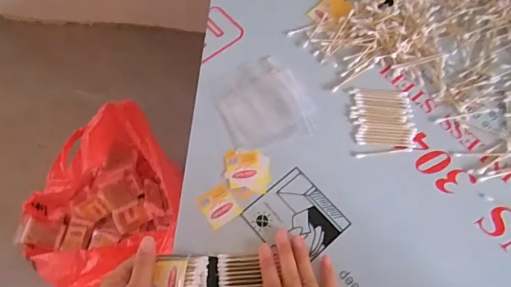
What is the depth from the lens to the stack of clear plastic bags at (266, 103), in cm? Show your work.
Opposite edges: (246, 63), (282, 142)
Real size across the view: about 11.3 cm
Size in the image = sqrt((282 - 246)^2 + (142 - 63)^2) = 87 px
Focal length: about 410 px
Depth = focal length * real size / size in the image = 410 * 11.3 / 87 = 53.3 cm
